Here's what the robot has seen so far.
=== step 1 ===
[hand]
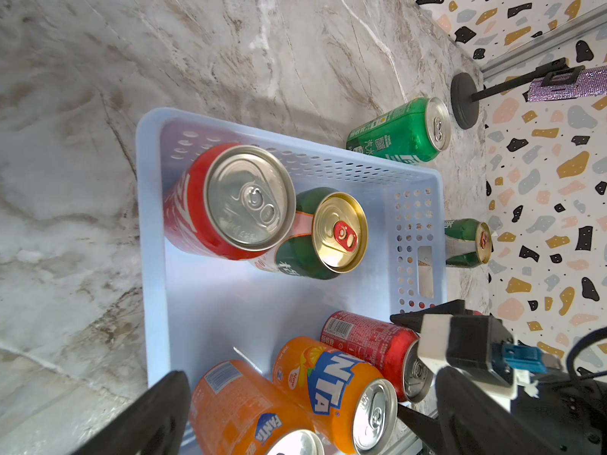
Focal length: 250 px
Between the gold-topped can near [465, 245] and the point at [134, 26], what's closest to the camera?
the point at [134, 26]
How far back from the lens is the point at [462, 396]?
2.9 in
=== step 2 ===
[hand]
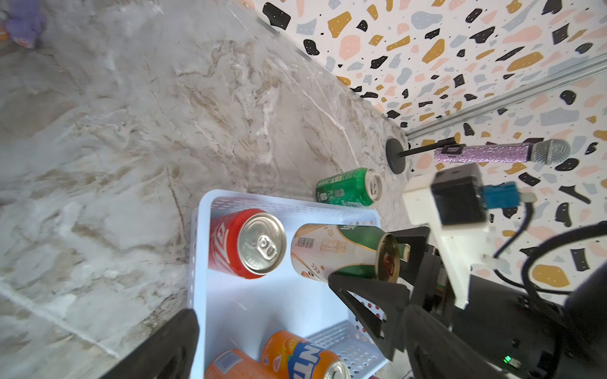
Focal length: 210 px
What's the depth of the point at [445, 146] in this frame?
22.8 in
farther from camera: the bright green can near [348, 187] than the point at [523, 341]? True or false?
true
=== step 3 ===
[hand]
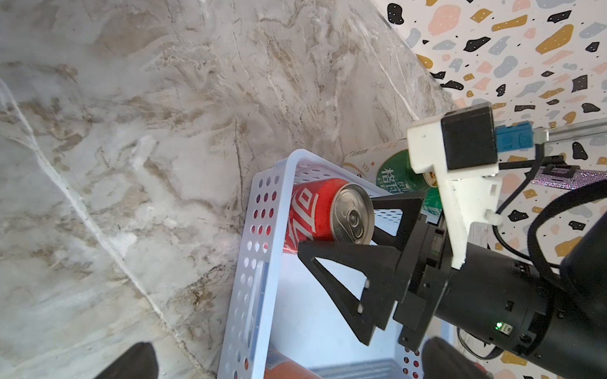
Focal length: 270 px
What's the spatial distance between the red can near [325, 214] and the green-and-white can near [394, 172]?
5.9 in
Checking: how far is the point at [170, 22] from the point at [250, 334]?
10.6 in
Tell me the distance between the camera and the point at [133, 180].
8.7 in
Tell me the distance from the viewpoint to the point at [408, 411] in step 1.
8.8 in
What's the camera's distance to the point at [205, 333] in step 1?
9.0 in
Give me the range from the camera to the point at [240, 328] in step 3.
9.3 in
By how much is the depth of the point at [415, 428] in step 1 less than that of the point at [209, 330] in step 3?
1.6 in
